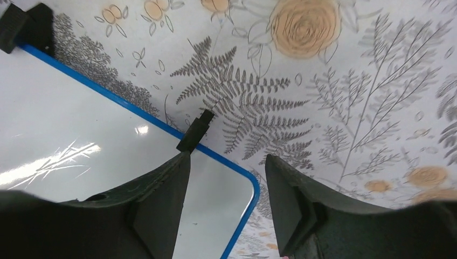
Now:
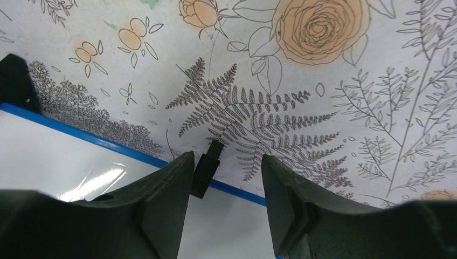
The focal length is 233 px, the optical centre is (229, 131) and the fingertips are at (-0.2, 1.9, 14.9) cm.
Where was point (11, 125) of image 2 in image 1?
[33, 68]
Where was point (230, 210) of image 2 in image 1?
[212, 175]
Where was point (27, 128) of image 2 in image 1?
[50, 74]
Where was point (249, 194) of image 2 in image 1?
[228, 161]
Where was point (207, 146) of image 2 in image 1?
[199, 115]
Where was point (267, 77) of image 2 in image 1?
[258, 62]
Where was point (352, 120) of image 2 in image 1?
[319, 109]
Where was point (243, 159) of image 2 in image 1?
[228, 132]
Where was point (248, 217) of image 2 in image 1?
[227, 184]
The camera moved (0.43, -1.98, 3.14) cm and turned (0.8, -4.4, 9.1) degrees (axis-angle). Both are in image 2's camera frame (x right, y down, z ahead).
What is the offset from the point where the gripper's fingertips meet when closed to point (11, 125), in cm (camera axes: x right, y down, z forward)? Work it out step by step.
Same point in image 1: (33, 68)
Lens distortion: small
Without the rotation = (33, 68) rotated by (-0.8, 4.4, -9.1) degrees = (56, 103)
Shift in x = 56 - 11 = 45 px
Pixels from centre = 56 - 229 = -173 px
Depth = (focal length * move right - pixels from centre * move ahead) / shift = (233 * 0.43 - (-173) * 3.14) / 45 = (100.19 - (-543.22)) / 45 = 643.41 / 45 = 14.3 cm
Right of the camera ≈ -13.6 cm
Down from the camera ≈ -0.4 cm
From the fingertips = (right, down, depth) - fingertips = (-13.6, -0.4, 14.3) - (-0.2, 1.9, 14.9) = (-13.4, -2.3, -0.6) cm
Between the fingers? no
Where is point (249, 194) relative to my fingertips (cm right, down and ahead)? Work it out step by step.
Same point in image 1: (228, 161)
Lens distortion: small
Without the rotation = (228, 161) rotated by (-0.8, 4.4, -9.1) degrees = (251, 163)
Shift in y = 163 - 194 = -31 px
Pixels from centre = 163 - 131 = 32 px
Depth = (focal length * move down - pixels from centre * move ahead) / shift = (233 * (-1.98) - 32 * 3.14) / (-31) = (-461.34 - 100.48) / (-31) = -561.82 / (-31) = 18.1 cm
Right of the camera = (x - centre x) * depth / focal length = (249 - 229) * 18.1 / 233 = 1.6 cm
Down from the camera = (y - centre y) * depth / focal length = (194 - 131) * 18.1 / 233 = 4.9 cm
From the fingertips = (right, down, depth) - fingertips = (1.6, 4.9, 18.1) - (-0.2, 1.9, 14.9) = (1.8, 3.0, 3.2) cm
Between the fingers? no
